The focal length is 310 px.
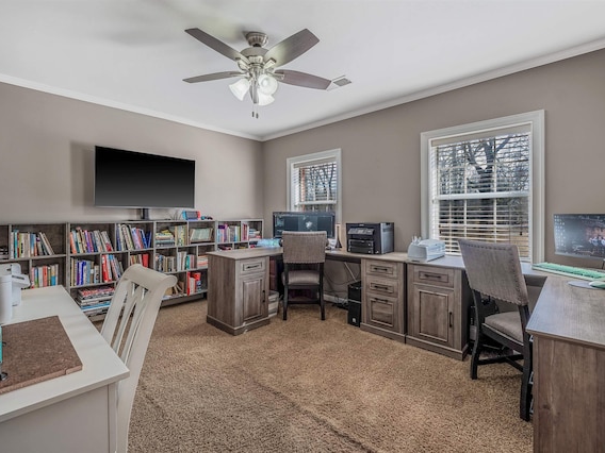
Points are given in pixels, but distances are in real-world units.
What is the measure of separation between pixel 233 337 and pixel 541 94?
11.5ft

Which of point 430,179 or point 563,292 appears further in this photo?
point 430,179

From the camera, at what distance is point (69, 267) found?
10.2ft

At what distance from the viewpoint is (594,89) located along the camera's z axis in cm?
248

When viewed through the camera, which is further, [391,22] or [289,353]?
[289,353]

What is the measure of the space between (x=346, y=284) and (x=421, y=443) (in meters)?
2.49

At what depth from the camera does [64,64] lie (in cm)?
261

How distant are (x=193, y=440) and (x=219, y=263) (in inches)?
69.0

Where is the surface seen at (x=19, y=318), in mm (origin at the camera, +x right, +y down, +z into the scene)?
(-1218, 397, 1275)

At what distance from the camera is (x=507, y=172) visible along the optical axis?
295 cm

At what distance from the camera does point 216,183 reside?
4608 millimetres

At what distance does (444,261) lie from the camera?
2871 mm

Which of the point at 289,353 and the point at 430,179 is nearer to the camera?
the point at 289,353

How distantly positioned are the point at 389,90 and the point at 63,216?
12.4ft

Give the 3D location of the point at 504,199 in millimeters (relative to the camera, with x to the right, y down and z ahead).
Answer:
(1920, -259, 2991)

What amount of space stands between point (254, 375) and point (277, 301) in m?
1.40

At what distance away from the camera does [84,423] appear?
790 mm

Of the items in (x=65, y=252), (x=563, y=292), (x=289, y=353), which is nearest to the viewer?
(x=563, y=292)

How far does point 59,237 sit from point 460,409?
3976 millimetres

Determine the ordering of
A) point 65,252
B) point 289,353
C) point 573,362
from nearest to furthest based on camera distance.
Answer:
point 573,362 < point 289,353 < point 65,252

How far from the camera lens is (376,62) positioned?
2.70m

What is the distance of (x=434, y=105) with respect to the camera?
3328 mm

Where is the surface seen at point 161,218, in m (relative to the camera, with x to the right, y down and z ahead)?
(-1.87, -0.11, 3.97)
